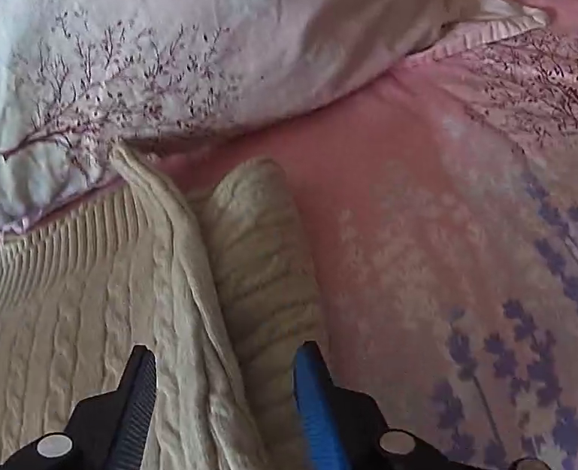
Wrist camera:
**Question:** What is the distance between the surface at [428, 453] and the surface at [456, 222], measured point to point? Tell me briefly.
**Answer:** The estimated distance from the surface at [456, 222] to the surface at [428, 453] is 12.0 cm.

**Question:** What depth does the camera see the surface at [428, 453] at? Tell me briefly.
**Answer:** From where the picture was taken, the surface at [428, 453] is about 7.7 cm away.

**Question:** Give me the depth of the surface at [244, 104]. Tell me briefly.
**Answer:** The camera sees the surface at [244, 104] at a depth of 23.2 cm.

**Question:** Please tell me the depth of the surface at [479, 368] as seen from the camera. Tell me briefly.
**Answer:** Looking through the camera, the surface at [479, 368] is about 14.1 cm away.

